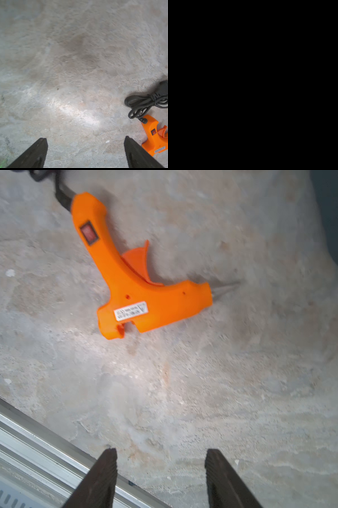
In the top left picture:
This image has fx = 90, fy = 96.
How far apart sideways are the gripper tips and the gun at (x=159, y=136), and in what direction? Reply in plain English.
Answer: Probably 16.5 centimeters right.
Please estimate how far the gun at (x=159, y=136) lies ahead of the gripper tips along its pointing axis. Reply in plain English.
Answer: 8.0 centimeters more.
